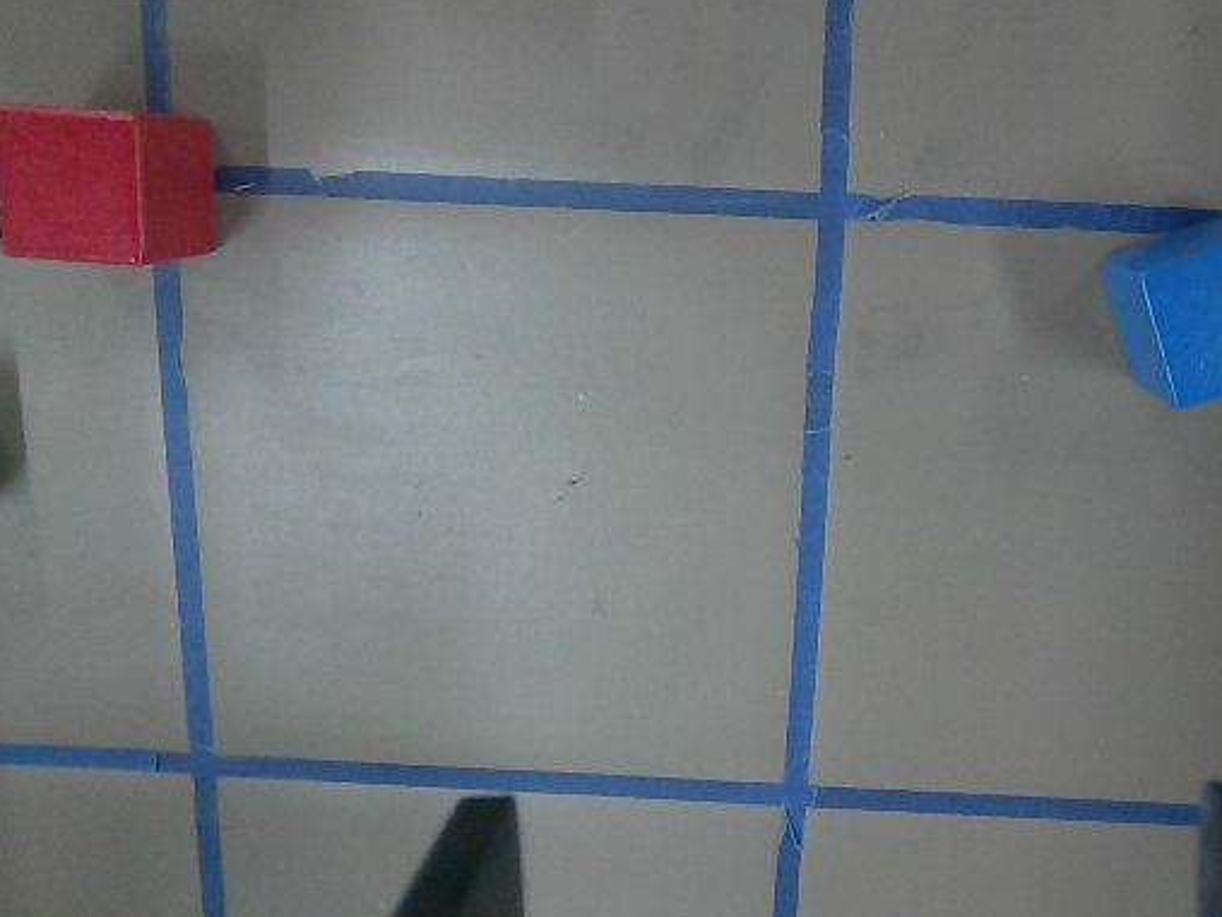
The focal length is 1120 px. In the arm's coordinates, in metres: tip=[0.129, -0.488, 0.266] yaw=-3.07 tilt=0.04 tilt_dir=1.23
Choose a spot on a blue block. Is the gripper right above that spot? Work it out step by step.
Blue block: pixel (1211, 316)
Going straight down, the gripper lands at: (815, 455)
Offset right in the image ≈ 0.128 m
Offset up in the image ≈ 0.054 m
Image right, in the arm's axes = (cos(yaw), sin(yaw)) = (cos(-3.07), sin(-3.07)) = (-0.997, -0.072)
Image up, in the arm's axes = (-sin(yaw), cos(yaw)) = (0.072, -0.997)
Move = offset right × image right + offset up × image up = 0.128 × (-0.997, -0.072) + 0.054 × (0.072, -0.997) = (-0.124, -0.063) m
New position = tip + move = (0.129, -0.488) + (-0.124, -0.063) = (0.005, -0.551) m
Distance to move = √((-0.124)² + (-0.063)²) = 0.139 m
Lined up (within 0.02 m)? 0.139 ≥ 0.02, so no
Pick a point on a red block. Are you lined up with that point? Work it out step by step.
Red block: pixel (95, 184)
Going straight down, the gripper lands at: (815, 455)
Offset right in the image ≈ -0.232 m
Offset up in the image ≈ 0.105 m
Image right, in the arm's axes = (cos(yaw), sin(yaw)) = (cos(-3.07), sin(-3.07)) = (-0.997, -0.072)
Image up, in the arm's axes = (-sin(yaw), cos(yaw)) = (0.072, -0.997)
Move = offset right × image right + offset up × image up = -0.232 × (-0.997, -0.072) + 0.105 × (0.072, -0.997) = (0.239, -0.088) m
New position = tip + move = (0.129, -0.488) + (0.239, -0.088) = (0.368, -0.576) m
Distance to move = √(0.239² + (-0.088)²) = 0.255 m
Lined up (within 0.02 m)? 0.255 ≥ 0.02, so no
